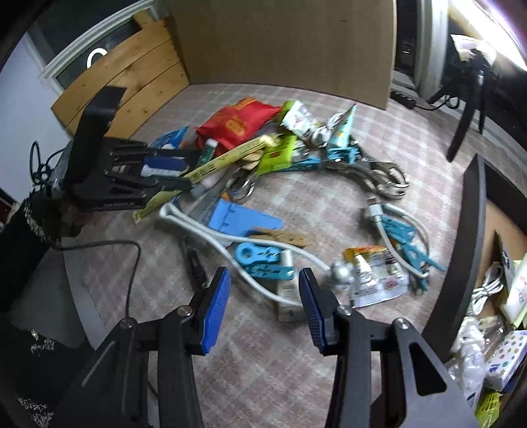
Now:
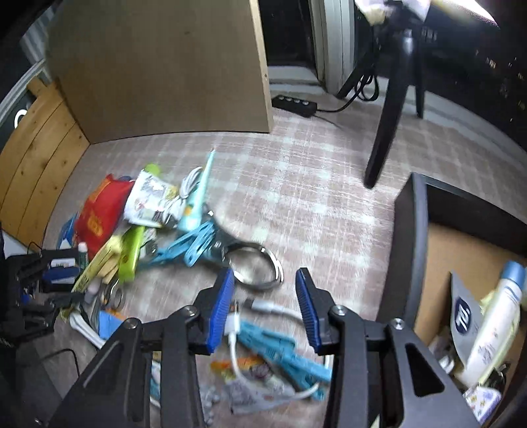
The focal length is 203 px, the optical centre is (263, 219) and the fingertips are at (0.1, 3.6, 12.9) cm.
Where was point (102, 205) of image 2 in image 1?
[247, 114]
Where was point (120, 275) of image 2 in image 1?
[261, 168]
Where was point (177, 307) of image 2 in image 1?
[319, 202]
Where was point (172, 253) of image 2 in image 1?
[328, 156]
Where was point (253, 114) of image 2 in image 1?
[376, 93]
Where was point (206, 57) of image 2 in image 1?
[352, 43]
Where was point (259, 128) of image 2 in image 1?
[379, 105]
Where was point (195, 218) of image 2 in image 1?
[345, 140]
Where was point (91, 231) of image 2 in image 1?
[230, 130]
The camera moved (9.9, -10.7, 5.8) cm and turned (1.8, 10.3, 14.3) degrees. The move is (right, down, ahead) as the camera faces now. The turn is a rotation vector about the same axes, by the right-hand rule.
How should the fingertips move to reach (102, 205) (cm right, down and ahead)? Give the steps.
Match in image 1: (247, 114)
Lens distortion: too large to triangulate
Estimated depth ≈ 19.2 cm
Right of the camera ≈ -19.9 cm
Down from the camera ≈ -1.8 cm
Offset = (right, down, depth) - fingertips = (-19.9, -1.8, 19.2) - (0.1, 3.6, 12.9) = (-20.0, -5.4, 6.3) cm
Would the fingertips close on that exact spot? no
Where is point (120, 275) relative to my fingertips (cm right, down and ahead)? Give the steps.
Match in image 1: (261, 168)
Lens distortion: too large to triangulate
Estimated depth ≈ 17.2 cm
Right of the camera ≈ -15.4 cm
Down from the camera ≈ 6.0 cm
Offset = (right, down, depth) - fingertips = (-15.4, 6.0, 17.2) - (0.1, 3.6, 12.9) = (-15.5, 2.4, 4.3) cm
Would the fingertips close on that exact spot? no
